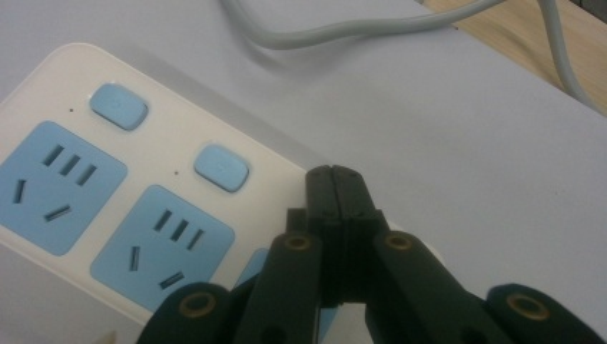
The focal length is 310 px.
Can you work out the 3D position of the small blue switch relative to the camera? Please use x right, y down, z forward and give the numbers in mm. (-28, -1, 108)
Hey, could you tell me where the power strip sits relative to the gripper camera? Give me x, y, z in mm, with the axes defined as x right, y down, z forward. (-52, 12, 102)
